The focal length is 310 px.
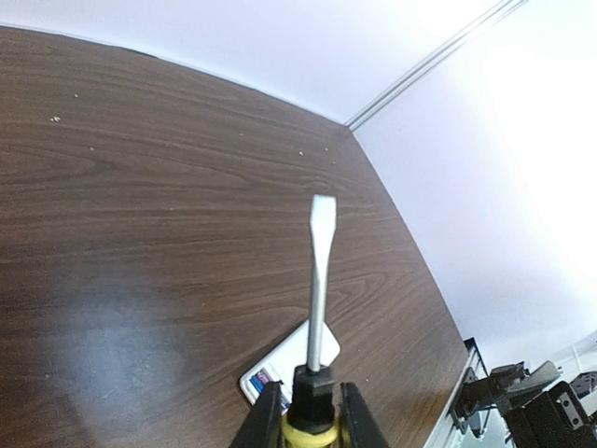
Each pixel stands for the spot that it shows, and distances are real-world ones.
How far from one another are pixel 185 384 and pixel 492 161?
0.794 m

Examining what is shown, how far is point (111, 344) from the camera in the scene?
0.196 metres

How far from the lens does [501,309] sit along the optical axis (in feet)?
2.229

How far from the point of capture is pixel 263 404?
3.01 inches

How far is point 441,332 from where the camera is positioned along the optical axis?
0.617 meters

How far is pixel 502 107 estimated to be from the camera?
657 mm

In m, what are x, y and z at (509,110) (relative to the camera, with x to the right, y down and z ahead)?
(0.518, -0.313, 0.646)

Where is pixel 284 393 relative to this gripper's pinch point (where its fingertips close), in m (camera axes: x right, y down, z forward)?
(-0.022, 0.096, 0.174)

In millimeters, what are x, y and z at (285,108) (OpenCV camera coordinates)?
(-45, -265, 633)

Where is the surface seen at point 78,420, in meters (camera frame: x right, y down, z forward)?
(-0.155, 0.127, 0.149)

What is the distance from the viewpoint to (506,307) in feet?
2.202

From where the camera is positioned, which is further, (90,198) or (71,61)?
(71,61)

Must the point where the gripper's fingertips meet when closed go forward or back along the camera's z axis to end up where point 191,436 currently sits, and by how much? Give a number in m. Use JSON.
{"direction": "forward", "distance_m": 0.107}

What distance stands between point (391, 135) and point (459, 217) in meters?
0.301

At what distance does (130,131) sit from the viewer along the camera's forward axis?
307mm

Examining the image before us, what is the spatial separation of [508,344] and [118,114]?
92.9cm

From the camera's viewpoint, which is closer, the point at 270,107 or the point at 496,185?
the point at 270,107

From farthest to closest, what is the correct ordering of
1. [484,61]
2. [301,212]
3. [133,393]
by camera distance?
[484,61], [301,212], [133,393]

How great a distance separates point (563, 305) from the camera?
58.1 centimetres

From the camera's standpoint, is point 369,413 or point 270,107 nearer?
point 369,413

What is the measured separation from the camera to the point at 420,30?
0.634 metres

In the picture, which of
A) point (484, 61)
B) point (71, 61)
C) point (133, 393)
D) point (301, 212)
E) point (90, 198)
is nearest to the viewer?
point (133, 393)

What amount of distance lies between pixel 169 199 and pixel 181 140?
0.322 ft

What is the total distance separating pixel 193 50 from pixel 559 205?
2.792 ft

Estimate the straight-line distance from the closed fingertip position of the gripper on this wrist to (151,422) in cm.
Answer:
17.3

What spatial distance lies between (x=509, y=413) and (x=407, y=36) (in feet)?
2.549

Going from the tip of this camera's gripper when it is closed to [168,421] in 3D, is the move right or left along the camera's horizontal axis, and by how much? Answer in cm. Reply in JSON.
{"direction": "left", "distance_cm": 10.7}
